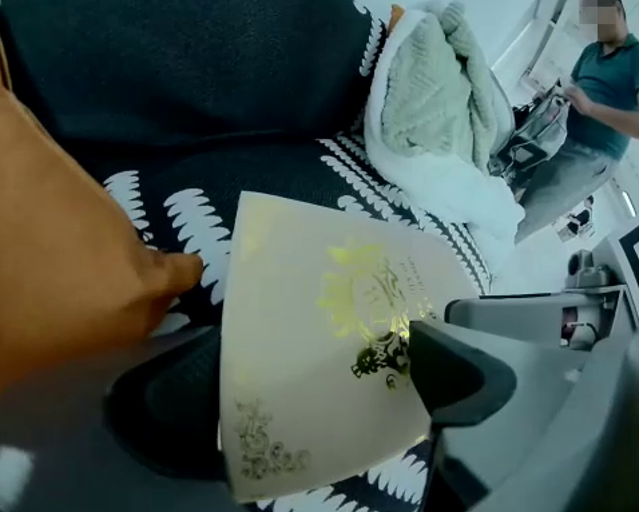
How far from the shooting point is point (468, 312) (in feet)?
0.394

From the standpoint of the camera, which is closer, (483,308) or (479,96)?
(483,308)

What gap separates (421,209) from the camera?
1.261 ft

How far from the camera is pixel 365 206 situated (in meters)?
0.300

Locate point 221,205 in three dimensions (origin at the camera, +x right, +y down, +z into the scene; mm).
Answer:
(-104, -51, 197)

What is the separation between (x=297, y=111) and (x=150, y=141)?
0.790 ft

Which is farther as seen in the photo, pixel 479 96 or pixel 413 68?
pixel 479 96

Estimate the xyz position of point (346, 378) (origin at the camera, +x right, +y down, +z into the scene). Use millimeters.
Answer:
(12, 56, 87)

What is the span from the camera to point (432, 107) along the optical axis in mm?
312

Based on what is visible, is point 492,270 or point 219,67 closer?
point 219,67

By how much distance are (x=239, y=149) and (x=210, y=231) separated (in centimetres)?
16.5

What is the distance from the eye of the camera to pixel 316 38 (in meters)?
0.208

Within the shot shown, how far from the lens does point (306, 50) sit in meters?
0.216

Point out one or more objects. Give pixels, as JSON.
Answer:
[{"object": "person", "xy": [604, 91]}]

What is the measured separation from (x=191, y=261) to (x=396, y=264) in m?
0.135

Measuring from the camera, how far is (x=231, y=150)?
25.6cm

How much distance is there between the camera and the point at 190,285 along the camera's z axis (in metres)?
0.120

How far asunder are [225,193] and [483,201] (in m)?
0.528
